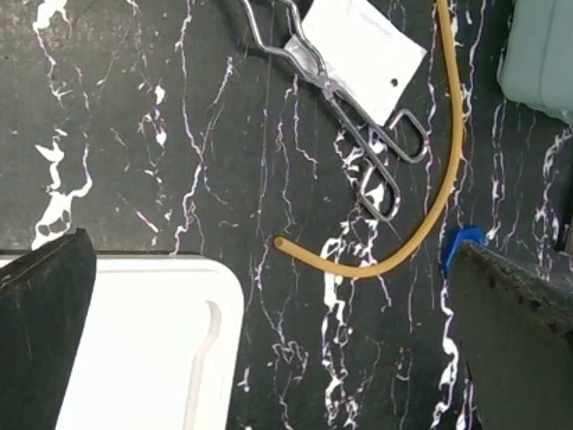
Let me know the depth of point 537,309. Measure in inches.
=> It's about 4.0in away.
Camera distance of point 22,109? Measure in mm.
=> Around 264mm.
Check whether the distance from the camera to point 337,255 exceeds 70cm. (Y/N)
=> N
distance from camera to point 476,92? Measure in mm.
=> Somewhere near 481mm.
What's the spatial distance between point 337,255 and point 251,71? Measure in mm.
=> It's about 143mm.
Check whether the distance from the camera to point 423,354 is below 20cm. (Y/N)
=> N
